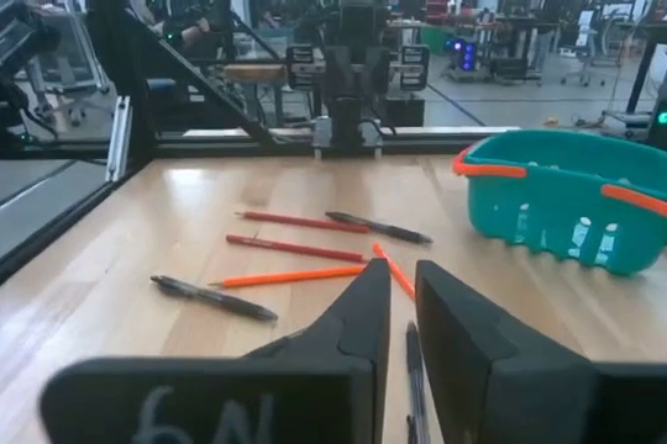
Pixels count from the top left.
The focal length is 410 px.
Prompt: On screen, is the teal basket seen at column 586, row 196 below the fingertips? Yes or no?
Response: No.

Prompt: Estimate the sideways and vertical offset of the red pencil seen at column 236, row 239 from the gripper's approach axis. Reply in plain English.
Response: To center the red pencil seen at column 236, row 239 on the tool axis, the gripper moves 15.3 cm left and 12.5 cm down.

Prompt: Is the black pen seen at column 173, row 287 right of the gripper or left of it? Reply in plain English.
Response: For the black pen seen at column 173, row 287, it's left.

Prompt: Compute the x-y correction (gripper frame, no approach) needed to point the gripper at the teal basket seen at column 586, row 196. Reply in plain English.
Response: It's 19.6 cm right and 5.4 cm down in the gripper's frame.

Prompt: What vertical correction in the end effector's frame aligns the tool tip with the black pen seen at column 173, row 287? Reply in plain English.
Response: For the arm to point straight at the black pen seen at column 173, row 287, its up/down shift in the gripper frame is 13.5 cm down.

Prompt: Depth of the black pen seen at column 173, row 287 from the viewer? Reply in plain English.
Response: Somewhere near 37.4 cm.

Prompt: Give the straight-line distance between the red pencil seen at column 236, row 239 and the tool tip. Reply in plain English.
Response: About 37.9 cm.

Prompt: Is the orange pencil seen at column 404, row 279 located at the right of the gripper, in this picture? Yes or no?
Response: Yes

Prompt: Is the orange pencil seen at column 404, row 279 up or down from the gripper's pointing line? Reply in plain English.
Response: The gripper should go down.

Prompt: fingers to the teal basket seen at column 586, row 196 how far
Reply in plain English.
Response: About 33.0 cm straight-line.

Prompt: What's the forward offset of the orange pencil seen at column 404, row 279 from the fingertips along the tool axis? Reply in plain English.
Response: 24.9 cm from the fingertips.

